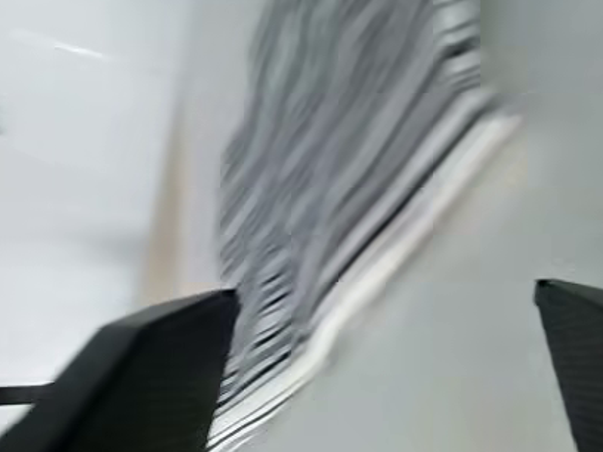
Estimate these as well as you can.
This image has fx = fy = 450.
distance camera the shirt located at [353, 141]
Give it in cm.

24.2 cm.

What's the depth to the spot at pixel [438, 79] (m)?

0.194 m.

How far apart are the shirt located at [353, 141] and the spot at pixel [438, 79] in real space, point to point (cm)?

5.9 cm.

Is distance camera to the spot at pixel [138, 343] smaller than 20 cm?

Yes.

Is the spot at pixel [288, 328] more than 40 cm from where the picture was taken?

No.

